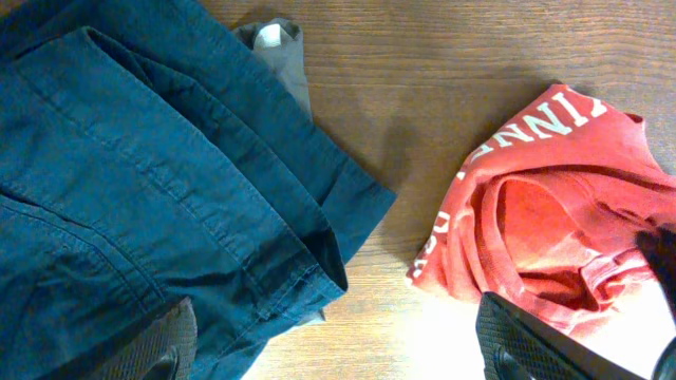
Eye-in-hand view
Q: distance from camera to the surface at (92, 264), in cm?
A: 21.6
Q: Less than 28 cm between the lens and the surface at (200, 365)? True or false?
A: True
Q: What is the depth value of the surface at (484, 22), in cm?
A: 28.1
